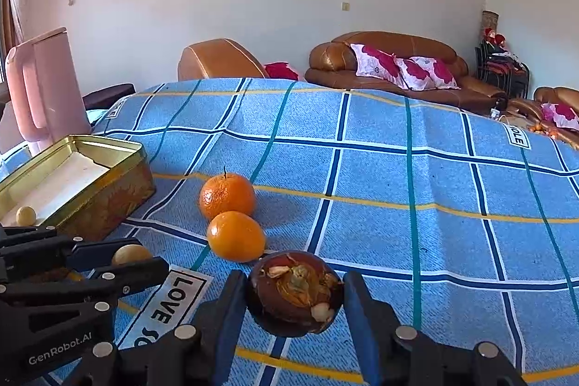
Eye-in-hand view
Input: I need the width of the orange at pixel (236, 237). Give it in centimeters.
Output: Measured across, the orange at pixel (236, 237) comes to 4.2 cm.
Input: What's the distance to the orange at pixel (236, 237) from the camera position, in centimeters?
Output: The camera is separated from the orange at pixel (236, 237) by 18.6 cm.
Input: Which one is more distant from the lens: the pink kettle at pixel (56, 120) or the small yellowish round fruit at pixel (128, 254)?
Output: Out of the pink kettle at pixel (56, 120) and the small yellowish round fruit at pixel (128, 254), the one further from the camera is the pink kettle.
